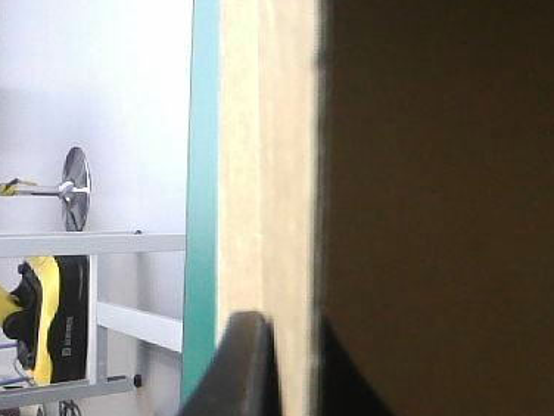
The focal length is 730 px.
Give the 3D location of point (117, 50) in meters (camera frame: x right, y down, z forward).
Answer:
(-0.606, -0.596, 2.737)

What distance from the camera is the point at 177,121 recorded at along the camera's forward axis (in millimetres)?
2352

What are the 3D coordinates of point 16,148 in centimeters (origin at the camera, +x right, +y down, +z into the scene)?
(-130.8, -30.2, 366.2)

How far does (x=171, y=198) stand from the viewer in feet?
7.77

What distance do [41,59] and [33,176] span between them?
1.805ft

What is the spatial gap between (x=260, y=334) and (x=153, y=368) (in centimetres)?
232.6

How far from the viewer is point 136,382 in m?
2.43

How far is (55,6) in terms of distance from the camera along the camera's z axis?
10.682ft

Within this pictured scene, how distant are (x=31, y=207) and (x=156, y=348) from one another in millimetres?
1355

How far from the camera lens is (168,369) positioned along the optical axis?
2.27 m

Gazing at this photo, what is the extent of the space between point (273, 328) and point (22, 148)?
370.2 cm

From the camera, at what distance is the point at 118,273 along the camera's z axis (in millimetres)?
2588

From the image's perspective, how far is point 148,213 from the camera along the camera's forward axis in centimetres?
249.9

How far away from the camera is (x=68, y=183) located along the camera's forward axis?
304.2 cm

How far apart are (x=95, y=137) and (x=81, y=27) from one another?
495 mm

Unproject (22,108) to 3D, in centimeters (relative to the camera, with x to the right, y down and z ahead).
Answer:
(-125.5, -49.3, 358.6)

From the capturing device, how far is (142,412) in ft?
7.89
